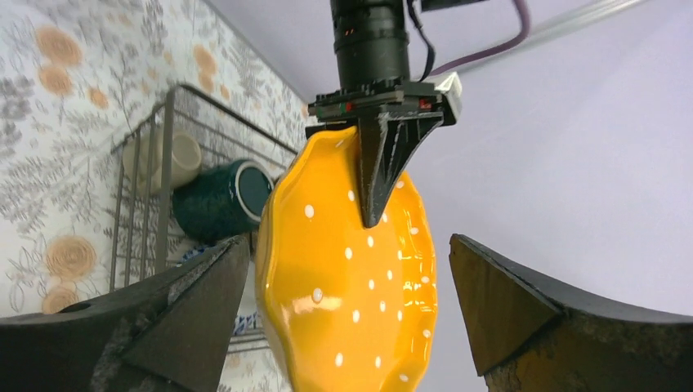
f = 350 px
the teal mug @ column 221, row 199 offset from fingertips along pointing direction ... 6.2 inches
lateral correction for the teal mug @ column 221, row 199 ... left
